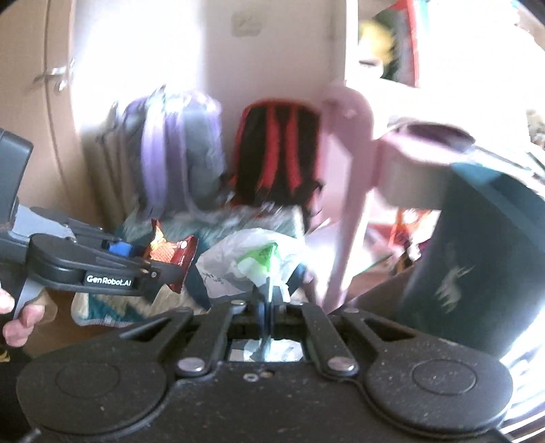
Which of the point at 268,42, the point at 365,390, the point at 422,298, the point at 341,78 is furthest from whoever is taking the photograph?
the point at 268,42

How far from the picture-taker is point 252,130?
770mm

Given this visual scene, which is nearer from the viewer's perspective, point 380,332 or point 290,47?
point 380,332

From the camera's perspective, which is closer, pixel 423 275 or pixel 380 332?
pixel 380 332

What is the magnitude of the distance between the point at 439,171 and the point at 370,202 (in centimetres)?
14.4

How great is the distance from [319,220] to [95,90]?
1.04 m

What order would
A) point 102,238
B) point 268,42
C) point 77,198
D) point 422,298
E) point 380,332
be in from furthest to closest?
point 77,198 → point 268,42 → point 422,298 → point 102,238 → point 380,332

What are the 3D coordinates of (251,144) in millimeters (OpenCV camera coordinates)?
(-46, -280, 783)

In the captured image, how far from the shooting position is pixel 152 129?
2.032ft

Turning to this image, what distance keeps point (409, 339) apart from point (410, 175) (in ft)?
1.03

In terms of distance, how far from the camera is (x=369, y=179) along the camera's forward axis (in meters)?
0.39

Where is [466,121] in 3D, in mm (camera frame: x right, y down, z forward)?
(455, -249, 402)

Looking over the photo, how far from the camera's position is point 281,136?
0.76 metres

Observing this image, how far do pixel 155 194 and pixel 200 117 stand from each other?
0.26 meters

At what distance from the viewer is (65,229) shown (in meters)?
0.15

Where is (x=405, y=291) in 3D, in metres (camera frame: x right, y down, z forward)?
(0.236, 0.101, 0.373)

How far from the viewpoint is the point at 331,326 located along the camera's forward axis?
3.01 inches

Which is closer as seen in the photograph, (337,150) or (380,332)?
(380,332)

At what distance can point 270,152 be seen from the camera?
0.78 m

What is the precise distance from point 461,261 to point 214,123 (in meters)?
0.68

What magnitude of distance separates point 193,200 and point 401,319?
0.66 m

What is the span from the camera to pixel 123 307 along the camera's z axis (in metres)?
0.61

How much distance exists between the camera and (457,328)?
22.4cm
